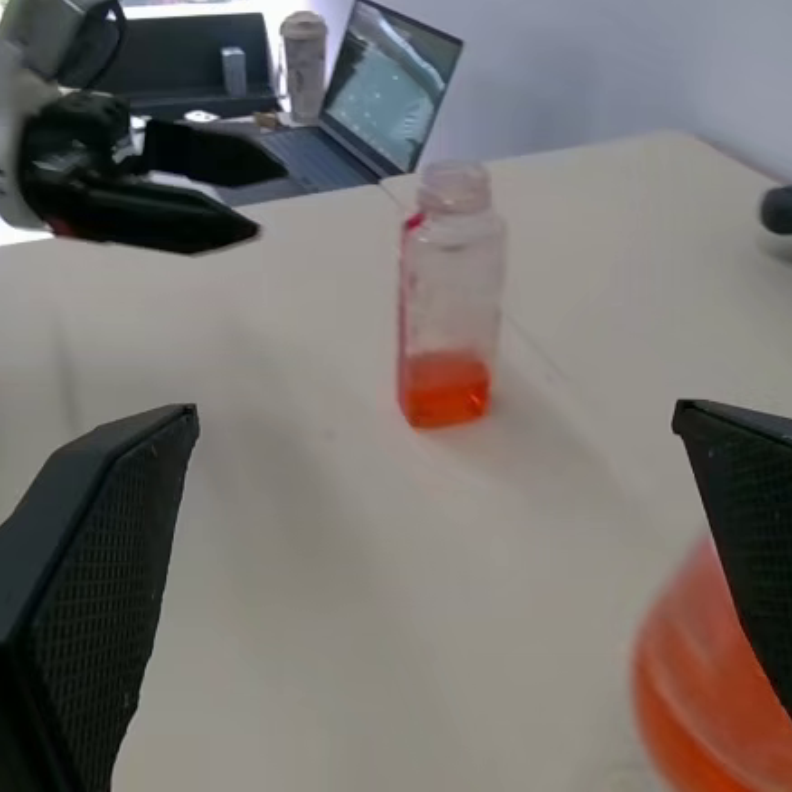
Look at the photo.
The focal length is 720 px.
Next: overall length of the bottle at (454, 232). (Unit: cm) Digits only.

15.4

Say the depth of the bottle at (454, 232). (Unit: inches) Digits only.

14.4

